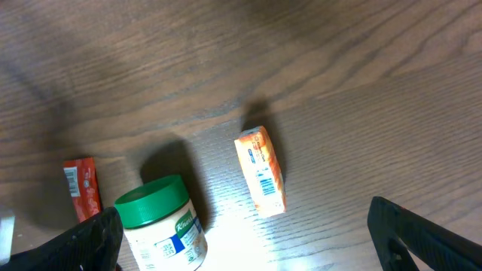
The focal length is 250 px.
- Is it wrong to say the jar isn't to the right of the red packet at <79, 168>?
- yes
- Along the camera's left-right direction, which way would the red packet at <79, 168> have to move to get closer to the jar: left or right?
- right
